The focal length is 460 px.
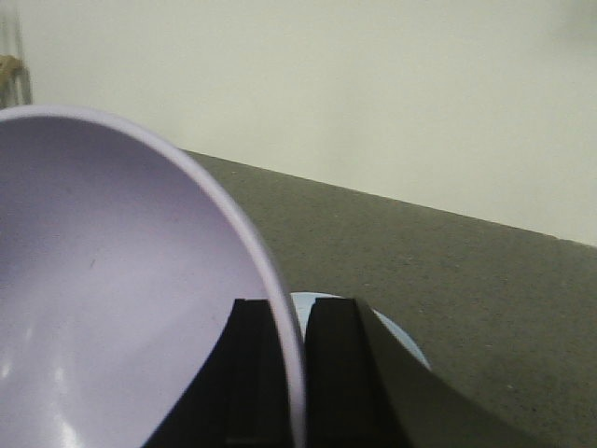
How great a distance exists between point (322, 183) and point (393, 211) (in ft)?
0.43

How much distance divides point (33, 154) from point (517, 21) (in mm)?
582

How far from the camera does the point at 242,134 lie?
31.32 inches

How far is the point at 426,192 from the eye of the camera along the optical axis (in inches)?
27.77

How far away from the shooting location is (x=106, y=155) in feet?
0.42

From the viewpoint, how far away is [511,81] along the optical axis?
58.8 cm

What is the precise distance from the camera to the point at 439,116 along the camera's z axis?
2.111 ft

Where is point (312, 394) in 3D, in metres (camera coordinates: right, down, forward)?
(0.002, 0.032, 0.079)

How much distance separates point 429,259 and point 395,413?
0.56 metres

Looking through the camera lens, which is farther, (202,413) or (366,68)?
(366,68)

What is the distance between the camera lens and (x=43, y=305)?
0.16 meters

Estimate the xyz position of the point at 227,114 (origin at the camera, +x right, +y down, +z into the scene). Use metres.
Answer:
(-0.122, -0.160, 0.789)

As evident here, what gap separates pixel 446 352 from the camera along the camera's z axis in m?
0.47

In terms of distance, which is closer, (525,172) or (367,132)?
(525,172)

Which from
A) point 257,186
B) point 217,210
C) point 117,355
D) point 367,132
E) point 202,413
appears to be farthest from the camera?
point 257,186

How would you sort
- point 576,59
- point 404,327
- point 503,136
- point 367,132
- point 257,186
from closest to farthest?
point 404,327 < point 576,59 < point 503,136 < point 367,132 < point 257,186

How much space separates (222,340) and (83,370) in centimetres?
9.0

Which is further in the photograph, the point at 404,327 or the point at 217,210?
the point at 404,327

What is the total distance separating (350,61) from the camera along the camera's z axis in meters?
0.66

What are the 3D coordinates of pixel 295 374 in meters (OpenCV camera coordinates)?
(-0.001, 0.031, 0.085)

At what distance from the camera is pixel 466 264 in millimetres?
594

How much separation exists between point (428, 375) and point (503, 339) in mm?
465

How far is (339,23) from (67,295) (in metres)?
0.58
